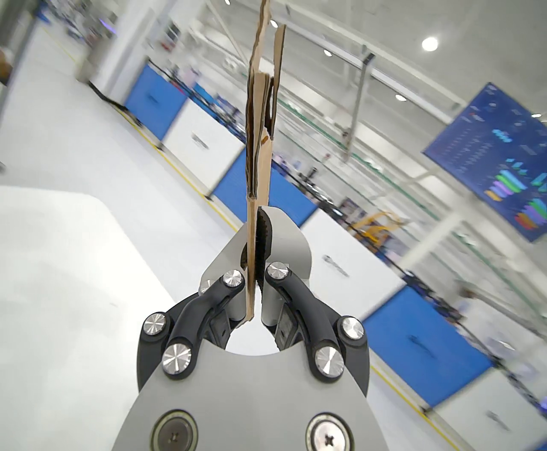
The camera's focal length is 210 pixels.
depth reading for the point at column 189, row 201 (m) ... 2.67
the point at column 386, row 147 depth estimate (m) ... 3.97
distance between the point at column 126, row 220 and the point at column 189, row 201 (m) ... 1.06
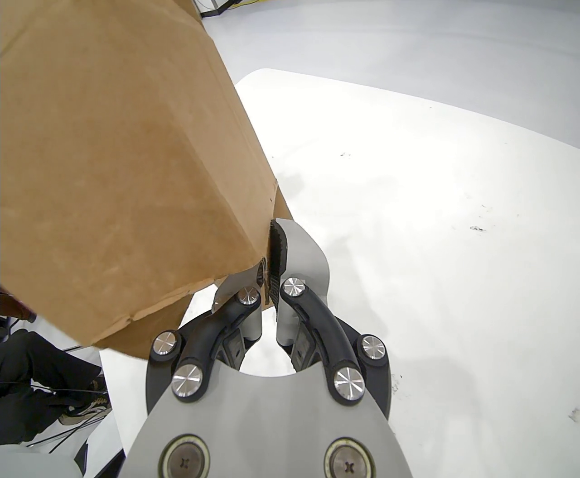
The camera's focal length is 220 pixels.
depth reading for the point at column 303, row 121 (m) ... 0.37
the point at column 390, row 38 depth estimate (m) ... 1.53
distance between the point at column 343, row 368 and the point at column 258, row 351 (m) ... 0.20
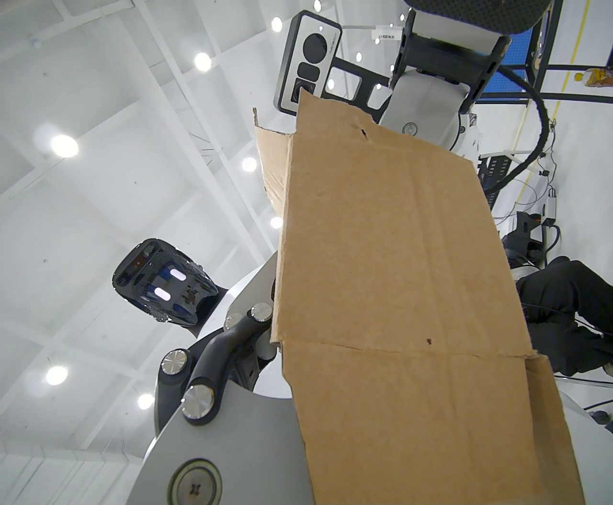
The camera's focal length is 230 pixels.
depth reading for the carton at column 391, row 268 (m) ... 0.07
the point at column 119, row 464 depth estimate (m) ... 3.38
distance between the carton at column 391, row 268 and the point at column 135, row 367 (m) ... 4.68
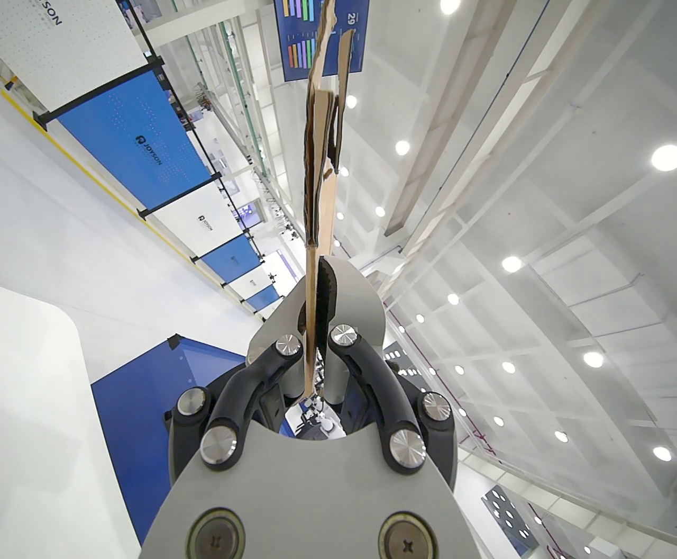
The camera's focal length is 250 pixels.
depth reading for the point at column 167, row 19 (m) ... 2.38
the point at column 353, row 363 depth estimate (m) ... 0.08
distance between the point at column 118, row 199 and the point at column 560, row 99 (m) ... 4.27
